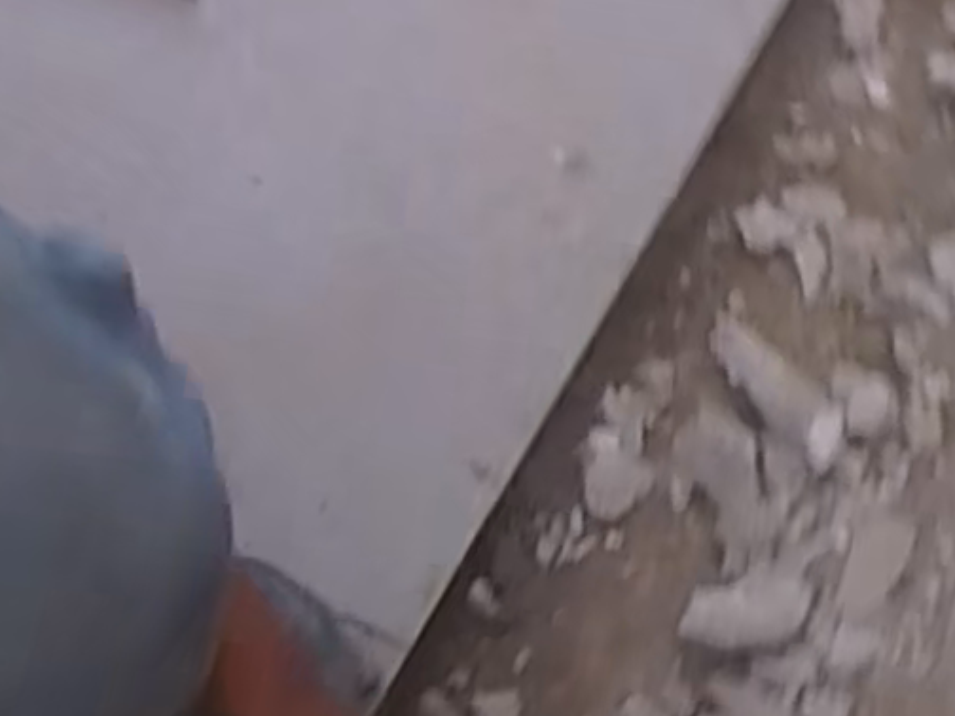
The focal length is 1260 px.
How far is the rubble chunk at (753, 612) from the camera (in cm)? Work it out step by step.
Edge pixels: (677, 627), (812, 601)
Physical size ≈ 6.5 cm
Apparent size = sqrt((812 - 677)^2 + (627 - 601)^2) = 137 px
Distance from the camera = focal length * physical size / apparent size = 1260 * 6.5 / 137 = 59.8 cm
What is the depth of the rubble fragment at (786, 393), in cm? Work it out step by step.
Edge pixels: (710, 335), (843, 449)
Physical size ≈ 8.8 cm
Apparent size = sqrt((843 - 710)^2 + (449 - 335)^2) = 175 px
Distance from the camera = focal length * physical size / apparent size = 1260 * 8.8 / 175 = 63.4 cm
